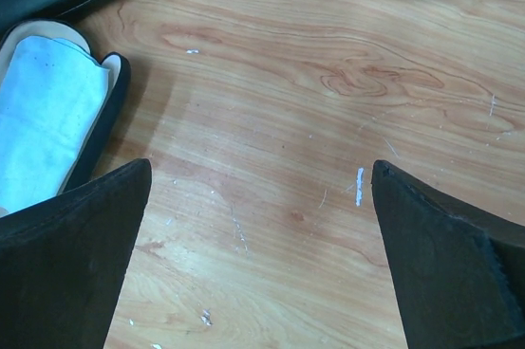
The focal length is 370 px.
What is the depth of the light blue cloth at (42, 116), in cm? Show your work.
Actual size ≈ 13.4 cm
Endpoints: (4, 206), (73, 44)
Size in the image = √((73 - 4)² + (206 - 44)²) = 176 px
Depth = focal length · actual size / size in the image = 370 · 13.4 / 176 = 28.2 cm
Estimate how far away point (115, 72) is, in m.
0.27
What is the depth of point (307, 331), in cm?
25.1
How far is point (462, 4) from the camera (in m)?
0.25
